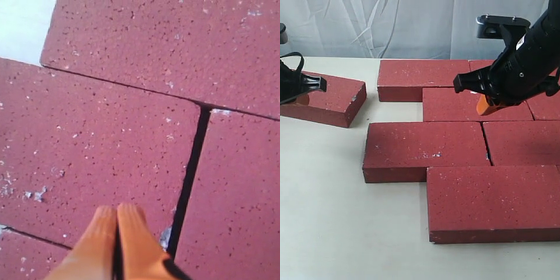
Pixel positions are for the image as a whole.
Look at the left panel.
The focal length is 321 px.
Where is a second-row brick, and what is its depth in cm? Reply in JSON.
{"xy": [62, 137], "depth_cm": 23.2}
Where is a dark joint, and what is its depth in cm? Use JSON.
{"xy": [189, 173], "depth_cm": 21.7}
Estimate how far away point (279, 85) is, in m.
0.208
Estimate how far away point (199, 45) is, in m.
0.219
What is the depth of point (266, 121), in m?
0.208
